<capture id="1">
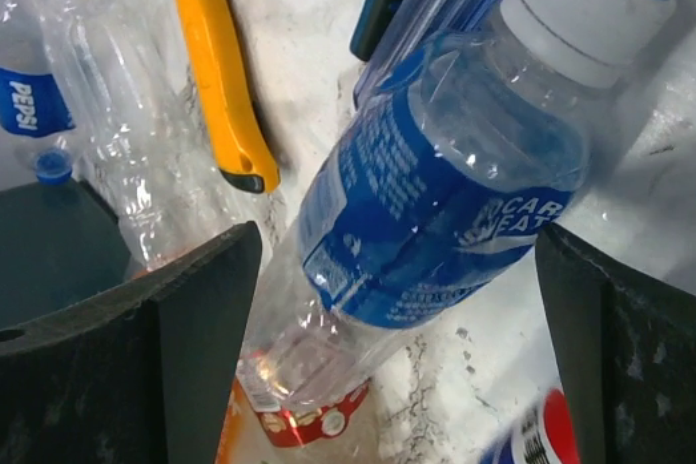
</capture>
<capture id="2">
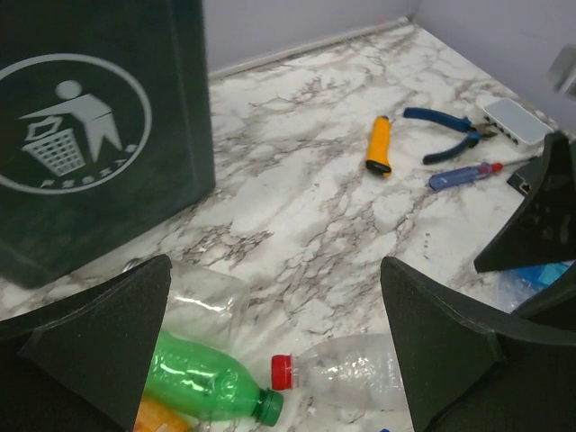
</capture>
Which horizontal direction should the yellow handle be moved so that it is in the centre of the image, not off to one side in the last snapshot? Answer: Left.
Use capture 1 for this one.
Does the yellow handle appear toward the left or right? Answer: Left.
